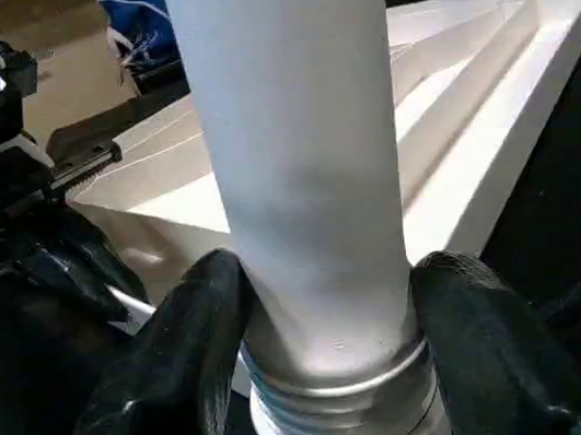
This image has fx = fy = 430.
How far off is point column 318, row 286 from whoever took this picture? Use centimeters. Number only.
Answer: 6.8
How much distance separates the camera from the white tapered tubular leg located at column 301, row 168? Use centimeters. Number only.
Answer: 6.0
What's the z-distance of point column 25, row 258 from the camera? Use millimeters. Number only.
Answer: 231
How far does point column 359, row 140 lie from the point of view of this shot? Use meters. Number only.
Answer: 0.060
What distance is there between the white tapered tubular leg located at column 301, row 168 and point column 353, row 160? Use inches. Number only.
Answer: 0.3
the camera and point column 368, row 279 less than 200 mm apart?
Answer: Yes
